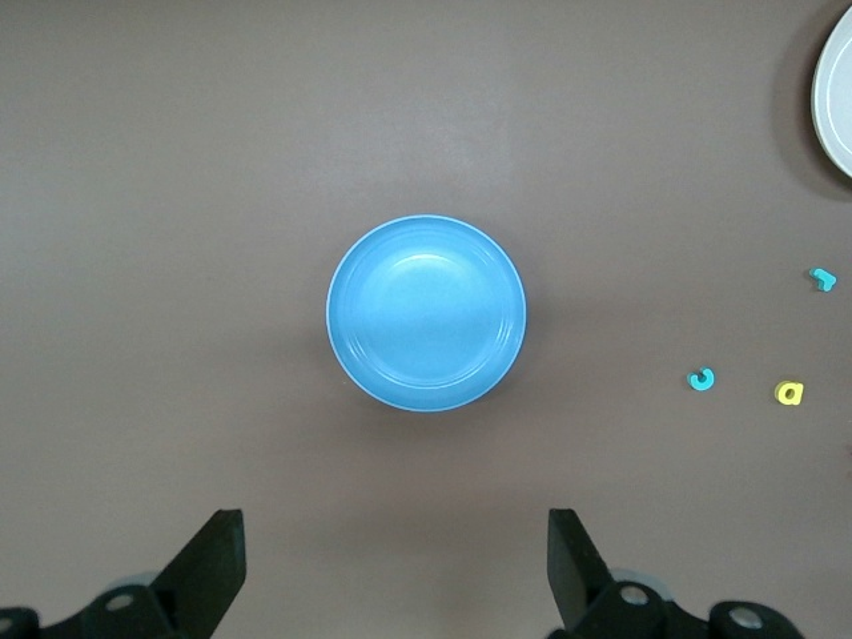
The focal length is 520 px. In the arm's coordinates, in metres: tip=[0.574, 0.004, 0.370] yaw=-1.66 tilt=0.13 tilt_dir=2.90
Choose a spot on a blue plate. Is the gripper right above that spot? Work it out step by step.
Blue plate: at (427, 305)
Going straight down, the gripper lands at: (426, 308)
Error right in the image ~ 0.002 m
Error up in the image ~ 0.004 m
Image right, in the arm's axes = (cos(yaw), sin(yaw)) = (cos(-1.66), sin(-1.66)) = (-0.089, -0.996)
Image up, in the arm's axes = (-sin(yaw), cos(yaw)) = (0.996, -0.089)
Move = error right * image right + error up * image up = 0.002 * (-0.089, -0.996) + 0.004 * (0.996, -0.089) = (0.004, -0.002) m
Goal = tip + move = (0.574, 0.004) + (0.004, -0.002) = (0.578, 0.002) m
Distance to move = sqrt(0.004**2 + (-0.002)**2) = 0.004 m
Lined up (within 0.02 m)? 0.004 < 0.02, so yes
